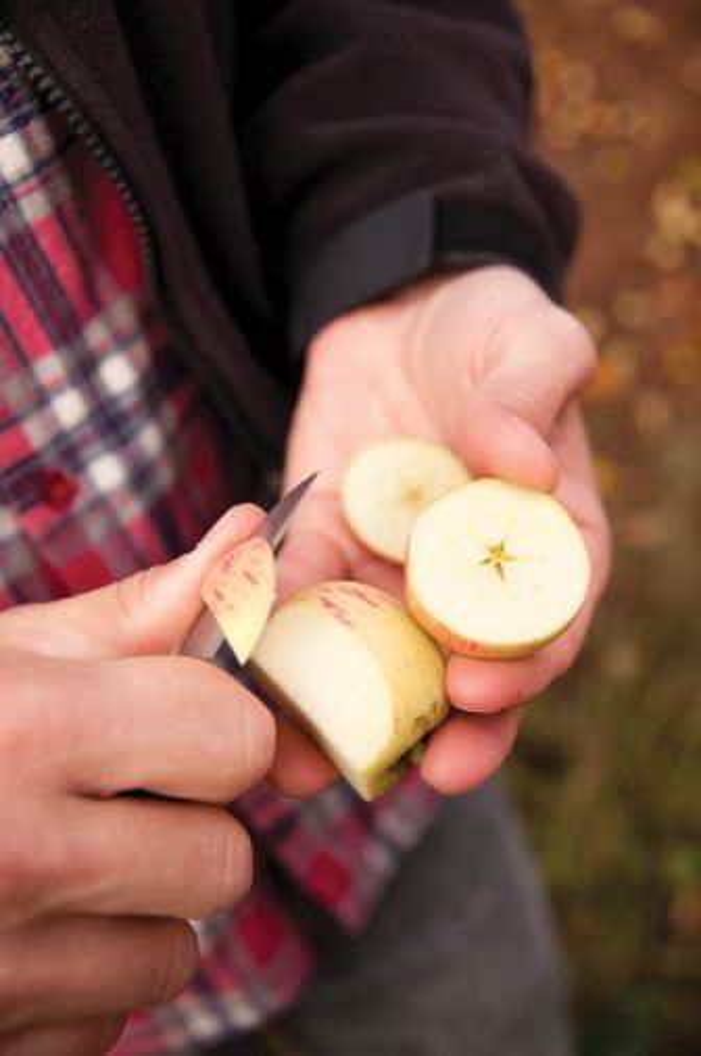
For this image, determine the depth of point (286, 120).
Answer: It's roughly 55.2 cm from the lens.
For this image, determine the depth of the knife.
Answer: It's roughly 43.5 cm from the lens.
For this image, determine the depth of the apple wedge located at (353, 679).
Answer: It's roughly 44.7 cm from the lens.
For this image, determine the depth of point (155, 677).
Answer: It's roughly 39.4 cm from the lens.
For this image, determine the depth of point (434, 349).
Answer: It's roughly 53.0 cm from the lens.
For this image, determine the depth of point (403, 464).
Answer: It's roughly 52.3 cm from the lens.
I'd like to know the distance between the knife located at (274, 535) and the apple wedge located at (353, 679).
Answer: I get 4.6 cm.
